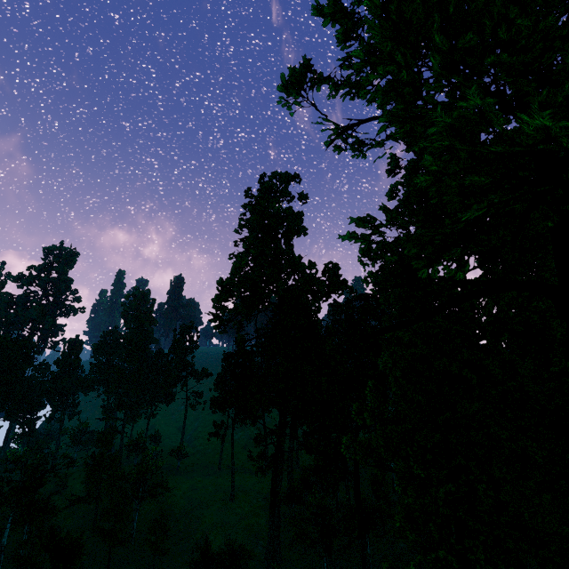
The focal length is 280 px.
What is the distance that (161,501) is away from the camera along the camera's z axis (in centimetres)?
4672

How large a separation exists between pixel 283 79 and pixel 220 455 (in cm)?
6799

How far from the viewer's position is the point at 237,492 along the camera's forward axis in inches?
1896

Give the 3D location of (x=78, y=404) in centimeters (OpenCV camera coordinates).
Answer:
(-4892, 2842, 6762)

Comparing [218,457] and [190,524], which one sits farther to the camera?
[218,457]

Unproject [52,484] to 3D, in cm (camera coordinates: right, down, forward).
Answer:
(-4586, 3955, 5612)

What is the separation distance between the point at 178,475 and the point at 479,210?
69141mm

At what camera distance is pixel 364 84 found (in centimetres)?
693

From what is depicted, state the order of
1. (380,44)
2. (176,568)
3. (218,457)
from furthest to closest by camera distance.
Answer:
(218,457) > (176,568) > (380,44)

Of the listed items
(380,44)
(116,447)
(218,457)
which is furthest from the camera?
(116,447)

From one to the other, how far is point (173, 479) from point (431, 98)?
67.5 meters

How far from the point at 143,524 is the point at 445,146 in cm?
5925

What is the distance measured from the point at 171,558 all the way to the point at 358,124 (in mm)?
51282

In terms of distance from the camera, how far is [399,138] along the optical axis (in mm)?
8281

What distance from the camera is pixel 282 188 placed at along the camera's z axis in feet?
163

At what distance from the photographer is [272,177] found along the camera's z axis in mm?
48594

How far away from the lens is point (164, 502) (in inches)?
1831

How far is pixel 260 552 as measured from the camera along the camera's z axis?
3384 centimetres

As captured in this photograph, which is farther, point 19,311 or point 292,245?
point 19,311

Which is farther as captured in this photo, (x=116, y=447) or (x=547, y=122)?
(x=116, y=447)

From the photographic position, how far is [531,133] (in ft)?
9.91

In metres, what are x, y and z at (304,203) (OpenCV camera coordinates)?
(3.35, -13.63, 47.66)

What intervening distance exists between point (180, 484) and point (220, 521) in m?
15.3
